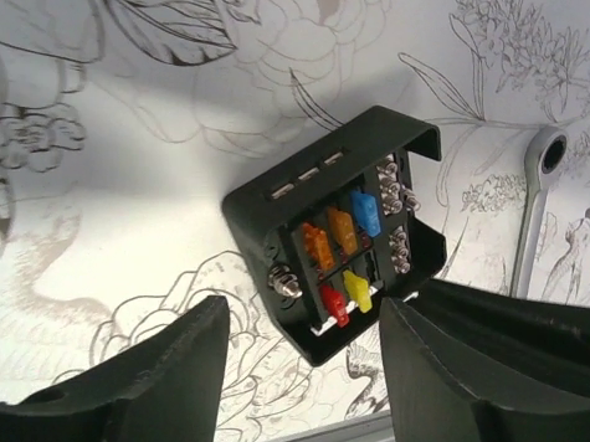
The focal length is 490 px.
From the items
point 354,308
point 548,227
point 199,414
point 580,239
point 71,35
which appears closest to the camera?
point 199,414

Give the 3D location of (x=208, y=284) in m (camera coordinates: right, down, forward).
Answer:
(-0.036, 0.027, 0.204)

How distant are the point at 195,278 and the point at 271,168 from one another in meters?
0.06

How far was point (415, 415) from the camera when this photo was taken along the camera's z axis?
3.94 inches

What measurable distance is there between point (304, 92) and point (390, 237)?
0.241 ft

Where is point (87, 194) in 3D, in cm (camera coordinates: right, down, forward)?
(-6.7, -0.9, 16.0)

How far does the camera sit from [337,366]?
289 mm

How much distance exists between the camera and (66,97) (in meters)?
0.14

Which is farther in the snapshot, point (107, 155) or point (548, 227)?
point (548, 227)

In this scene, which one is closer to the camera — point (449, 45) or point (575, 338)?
point (575, 338)

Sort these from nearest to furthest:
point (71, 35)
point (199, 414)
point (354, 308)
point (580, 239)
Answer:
point (199, 414) < point (71, 35) < point (354, 308) < point (580, 239)

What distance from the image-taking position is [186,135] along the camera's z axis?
172mm

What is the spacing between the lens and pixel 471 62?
24.1 cm

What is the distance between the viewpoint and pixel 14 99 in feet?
0.45

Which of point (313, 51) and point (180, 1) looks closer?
point (180, 1)

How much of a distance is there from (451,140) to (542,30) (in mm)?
79

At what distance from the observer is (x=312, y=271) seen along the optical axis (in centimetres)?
19.8

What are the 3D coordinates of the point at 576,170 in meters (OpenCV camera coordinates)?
(0.214, -0.038, 0.364)

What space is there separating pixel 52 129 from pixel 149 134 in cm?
2.9

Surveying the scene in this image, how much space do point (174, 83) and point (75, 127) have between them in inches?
1.33

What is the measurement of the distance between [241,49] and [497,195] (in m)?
0.21

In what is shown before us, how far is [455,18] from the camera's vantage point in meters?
0.22

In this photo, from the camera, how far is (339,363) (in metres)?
0.29
